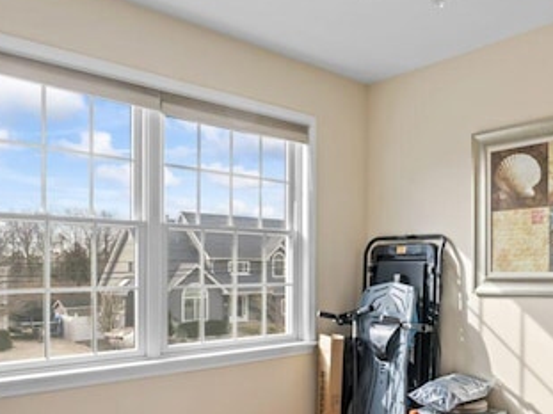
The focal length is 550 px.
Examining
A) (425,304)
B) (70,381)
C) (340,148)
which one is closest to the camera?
(70,381)

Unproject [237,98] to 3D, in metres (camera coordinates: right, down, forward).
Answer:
(-0.21, -0.66, 3.57)

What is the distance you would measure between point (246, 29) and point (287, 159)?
88cm

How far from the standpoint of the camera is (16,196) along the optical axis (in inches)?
115

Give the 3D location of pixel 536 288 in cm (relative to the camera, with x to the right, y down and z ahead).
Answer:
(149, 46, 291)

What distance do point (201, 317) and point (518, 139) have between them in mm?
2188

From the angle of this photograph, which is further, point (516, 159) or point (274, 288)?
point (274, 288)

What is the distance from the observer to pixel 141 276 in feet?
10.5

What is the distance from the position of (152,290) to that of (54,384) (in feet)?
2.21

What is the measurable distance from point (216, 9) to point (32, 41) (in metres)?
0.92

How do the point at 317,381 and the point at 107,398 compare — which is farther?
the point at 317,381

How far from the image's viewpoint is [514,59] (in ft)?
10.5

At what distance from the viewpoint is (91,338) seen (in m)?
3.04

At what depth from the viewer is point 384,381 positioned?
337 cm

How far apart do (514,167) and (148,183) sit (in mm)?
2114

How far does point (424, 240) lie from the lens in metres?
3.59

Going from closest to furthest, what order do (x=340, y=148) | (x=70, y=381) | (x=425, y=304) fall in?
(x=70, y=381)
(x=425, y=304)
(x=340, y=148)

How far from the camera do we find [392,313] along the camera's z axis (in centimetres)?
344

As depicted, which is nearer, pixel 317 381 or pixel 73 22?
pixel 73 22

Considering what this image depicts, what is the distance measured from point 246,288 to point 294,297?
1.25 feet

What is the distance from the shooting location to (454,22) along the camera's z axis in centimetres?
311

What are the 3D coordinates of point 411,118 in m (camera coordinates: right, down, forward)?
(0.97, -0.63, 3.86)

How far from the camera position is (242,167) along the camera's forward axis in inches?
145
